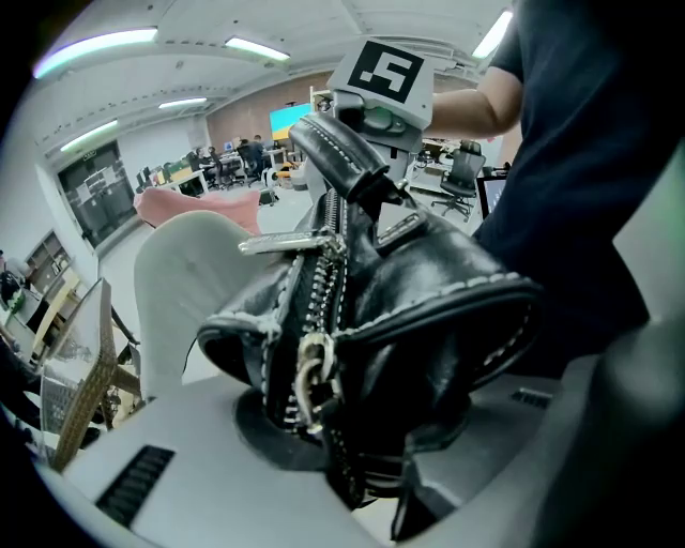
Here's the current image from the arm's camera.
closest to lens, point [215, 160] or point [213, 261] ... Point [213, 261]
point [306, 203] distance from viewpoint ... 2.38 m
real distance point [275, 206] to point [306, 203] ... 0.51 m
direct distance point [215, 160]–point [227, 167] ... 0.38 m
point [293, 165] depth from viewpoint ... 2.77 m
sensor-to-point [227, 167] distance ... 3.34 m
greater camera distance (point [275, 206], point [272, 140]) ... Point [272, 140]
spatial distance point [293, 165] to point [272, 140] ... 1.65 m
